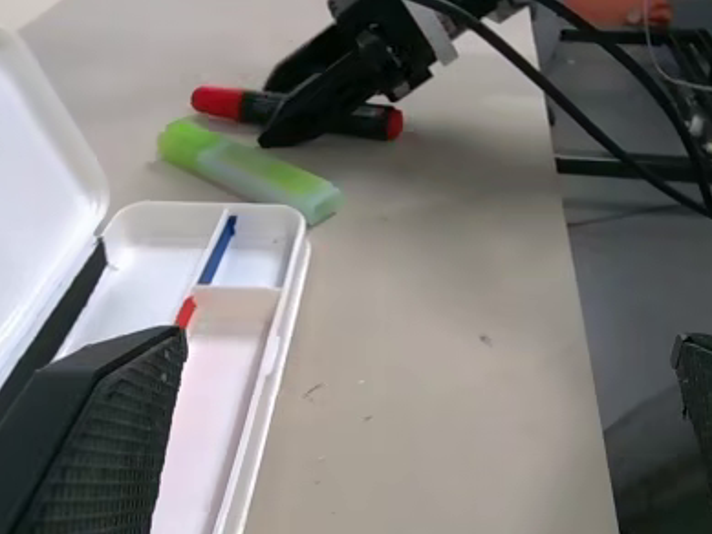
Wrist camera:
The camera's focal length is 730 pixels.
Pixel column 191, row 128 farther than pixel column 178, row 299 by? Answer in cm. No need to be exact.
8
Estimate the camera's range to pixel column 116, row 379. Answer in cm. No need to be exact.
8
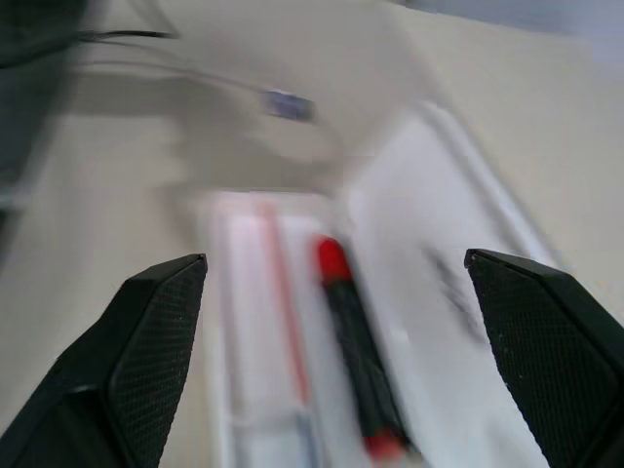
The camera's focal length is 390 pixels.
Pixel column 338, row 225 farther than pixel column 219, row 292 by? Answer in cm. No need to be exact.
5
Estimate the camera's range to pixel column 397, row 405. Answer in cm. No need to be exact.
19
